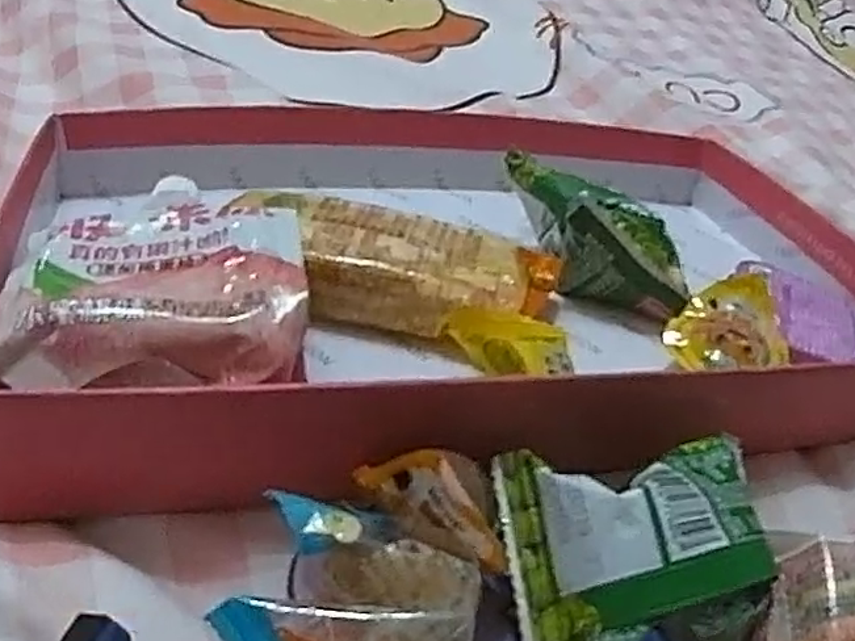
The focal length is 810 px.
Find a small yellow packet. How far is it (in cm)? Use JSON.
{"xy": [508, 340], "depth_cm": 20.0}
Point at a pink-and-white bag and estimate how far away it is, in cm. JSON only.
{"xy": [150, 308], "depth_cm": 16.0}
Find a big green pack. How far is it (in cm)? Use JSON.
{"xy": [607, 570], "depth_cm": 14.3}
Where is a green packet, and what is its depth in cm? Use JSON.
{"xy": [600, 235], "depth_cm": 23.4}
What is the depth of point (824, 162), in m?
0.391
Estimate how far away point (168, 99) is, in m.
0.327
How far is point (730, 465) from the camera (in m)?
0.168
